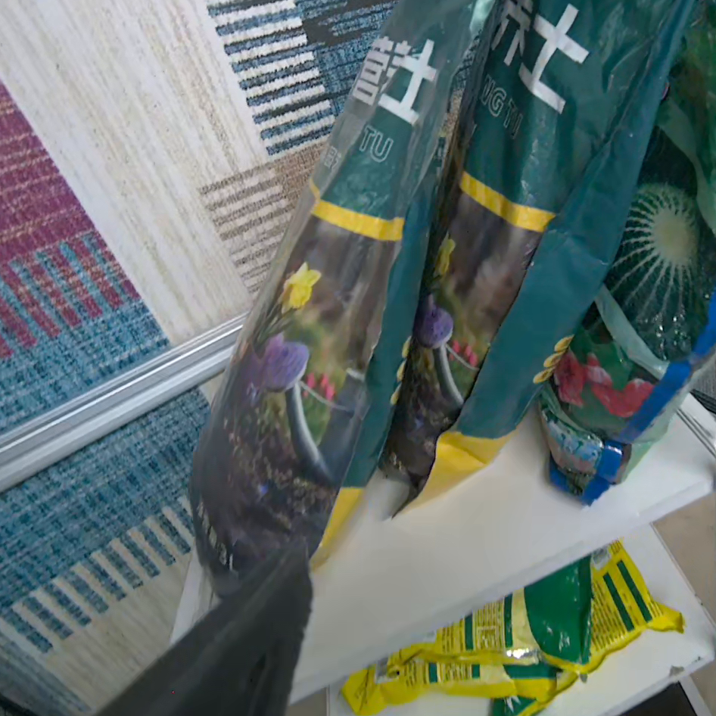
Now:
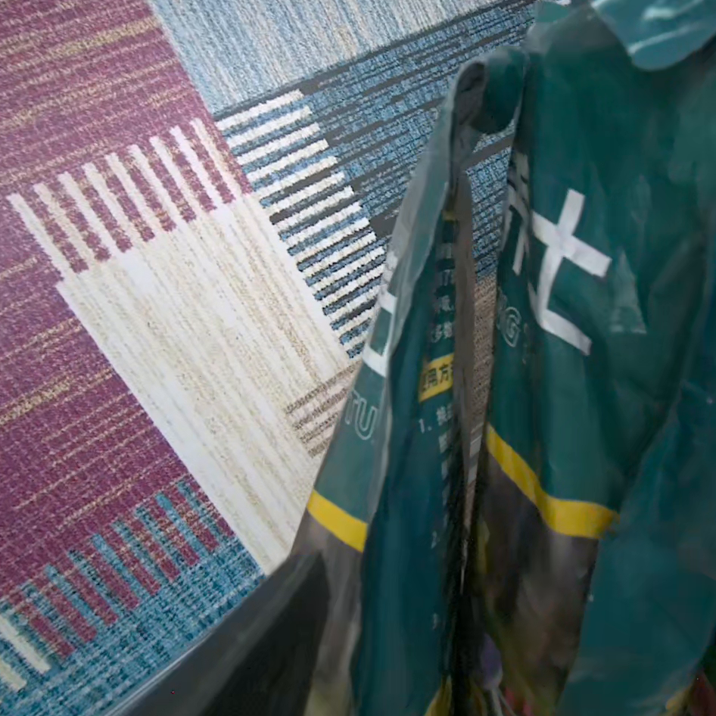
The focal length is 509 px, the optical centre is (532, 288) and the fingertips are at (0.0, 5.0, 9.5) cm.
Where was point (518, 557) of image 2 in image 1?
[480, 251]
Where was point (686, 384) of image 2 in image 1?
[620, 127]
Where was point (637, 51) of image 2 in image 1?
out of view
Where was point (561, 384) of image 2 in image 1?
[539, 133]
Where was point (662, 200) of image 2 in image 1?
[629, 19]
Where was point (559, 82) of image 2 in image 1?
out of view
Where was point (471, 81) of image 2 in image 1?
out of view
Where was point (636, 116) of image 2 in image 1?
out of view
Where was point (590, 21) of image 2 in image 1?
out of view
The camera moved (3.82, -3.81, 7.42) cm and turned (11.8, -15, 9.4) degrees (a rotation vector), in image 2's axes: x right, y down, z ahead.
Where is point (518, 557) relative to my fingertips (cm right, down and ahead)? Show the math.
Same point in image 1: (480, 251)
Lens distortion: small, but non-square pixels can throw off triangulation
Depth by eye ≈ 13.5 cm
Right of the camera ≈ -0.4 cm
Down from the camera ≈ 6.7 cm
Offset = (right, down, depth) − fingertips = (-0.4, 6.7, 13.5) − (0.0, 5.0, 9.5) = (-0.4, 1.7, 4.0) cm
Would the fingertips close on that exact spot? no
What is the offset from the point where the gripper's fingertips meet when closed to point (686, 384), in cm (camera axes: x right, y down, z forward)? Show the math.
Same point in image 1: (620, 127)
Lens distortion: small, but non-square pixels can throw off triangulation
Depth by eye ≈ 8.6 cm
Right of the camera = (x − centre x) × depth / focal length = (686 − 532) × 8.6 / 509 = 2.6 cm
Down from the camera = (y − centre y) × depth / focal length = (384 − 288) × 8.6 / 509 = 1.6 cm
Offset = (right, down, depth) − fingertips = (2.6, 1.6, 8.6) − (0.0, 5.0, 9.5) = (2.6, -3.4, -0.9) cm
Would the fingertips close on that exact spot? no
